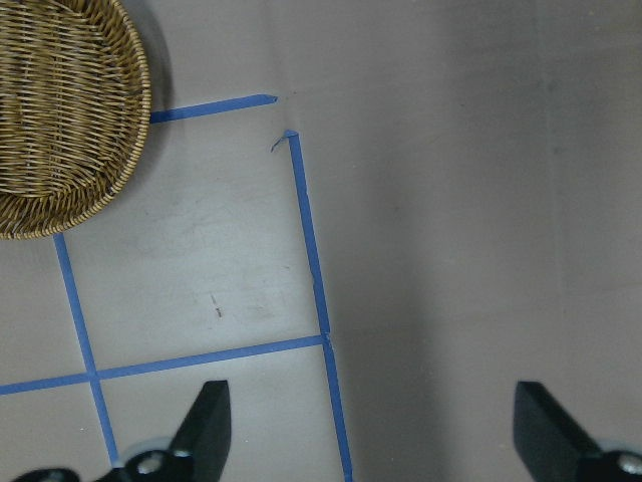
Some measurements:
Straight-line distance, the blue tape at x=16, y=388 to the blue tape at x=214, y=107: 34.9 cm.
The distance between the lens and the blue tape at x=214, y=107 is 42.8 cm.
